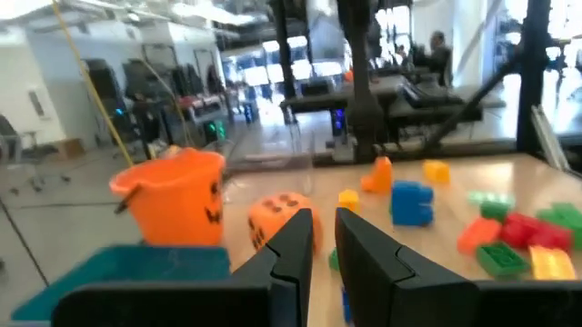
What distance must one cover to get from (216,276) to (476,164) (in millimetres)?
602

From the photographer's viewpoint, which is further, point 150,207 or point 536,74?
point 536,74

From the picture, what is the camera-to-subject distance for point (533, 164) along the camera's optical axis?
600mm

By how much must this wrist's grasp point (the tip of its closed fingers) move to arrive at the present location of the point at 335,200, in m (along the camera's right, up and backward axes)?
(0.071, -0.047, -0.466)

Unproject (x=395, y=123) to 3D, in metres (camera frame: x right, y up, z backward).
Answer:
(0.361, 0.154, -1.042)

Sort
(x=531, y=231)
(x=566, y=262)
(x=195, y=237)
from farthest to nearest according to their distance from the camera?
(x=195, y=237), (x=531, y=231), (x=566, y=262)

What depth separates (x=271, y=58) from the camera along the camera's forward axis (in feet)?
17.138

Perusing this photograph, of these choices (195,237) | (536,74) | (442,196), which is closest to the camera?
(195,237)

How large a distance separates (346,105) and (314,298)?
0.879m

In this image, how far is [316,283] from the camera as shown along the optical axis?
355 millimetres

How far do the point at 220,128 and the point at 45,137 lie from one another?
2624 mm

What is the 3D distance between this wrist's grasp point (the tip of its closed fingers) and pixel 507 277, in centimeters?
31.1

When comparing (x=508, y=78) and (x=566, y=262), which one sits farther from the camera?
(x=508, y=78)

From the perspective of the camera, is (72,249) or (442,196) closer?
(442,196)

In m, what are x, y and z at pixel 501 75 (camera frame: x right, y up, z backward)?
(0.452, 0.197, -0.633)

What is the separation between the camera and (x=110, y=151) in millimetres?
4930

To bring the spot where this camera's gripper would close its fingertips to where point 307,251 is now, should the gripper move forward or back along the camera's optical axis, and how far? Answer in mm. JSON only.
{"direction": "back", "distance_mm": 32}

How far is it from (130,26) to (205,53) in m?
1.183

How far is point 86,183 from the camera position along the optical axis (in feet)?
12.812

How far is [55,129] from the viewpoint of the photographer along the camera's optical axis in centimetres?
451.8

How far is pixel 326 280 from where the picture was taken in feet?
1.179

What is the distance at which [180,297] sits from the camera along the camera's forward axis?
0.035 meters

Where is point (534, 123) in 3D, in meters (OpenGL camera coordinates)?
(0.527, 0.093, -0.637)

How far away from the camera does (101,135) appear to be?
4829 millimetres

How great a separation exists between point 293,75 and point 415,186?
0.908 meters

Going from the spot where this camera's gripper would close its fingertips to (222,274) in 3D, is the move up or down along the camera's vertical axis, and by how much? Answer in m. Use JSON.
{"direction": "down", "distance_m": 0.095}

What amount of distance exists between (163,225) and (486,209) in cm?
45.5
